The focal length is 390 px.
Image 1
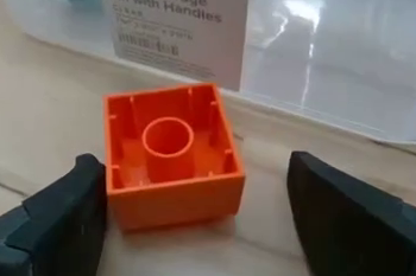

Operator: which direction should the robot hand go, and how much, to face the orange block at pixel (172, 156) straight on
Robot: 8 millimetres left, 11 millimetres up
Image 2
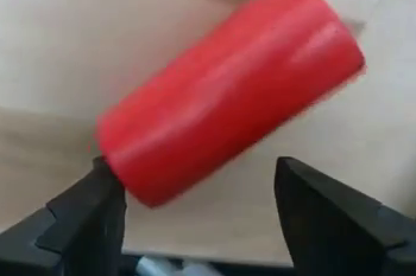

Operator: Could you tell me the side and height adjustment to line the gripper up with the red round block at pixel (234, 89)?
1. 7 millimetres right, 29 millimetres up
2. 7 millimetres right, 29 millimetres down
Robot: 1. 7 millimetres right, 29 millimetres up
